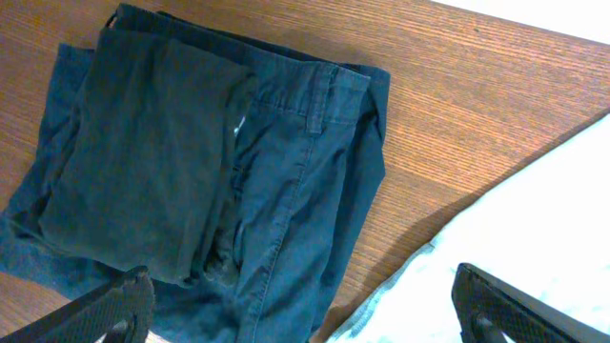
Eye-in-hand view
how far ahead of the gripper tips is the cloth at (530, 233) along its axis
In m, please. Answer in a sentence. Depth-wise, along the approach, the cloth at (530, 233) lies in front of the fingers by 0.122 metres.
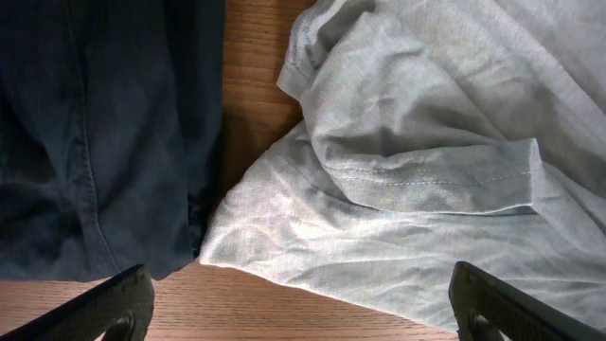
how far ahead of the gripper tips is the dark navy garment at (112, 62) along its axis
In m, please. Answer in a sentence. Depth-wise, along the approach, the dark navy garment lies in front of the fingers by 0.062 metres.
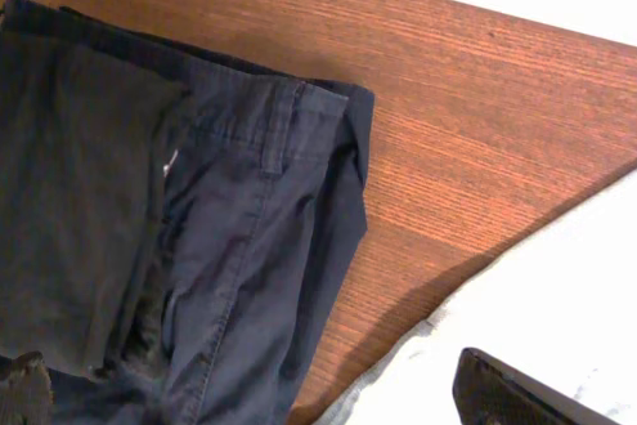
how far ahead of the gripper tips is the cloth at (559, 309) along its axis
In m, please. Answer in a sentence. Depth-wise, along the approach, the cloth at (559, 309) lies in front of the fingers by 0.122 metres.
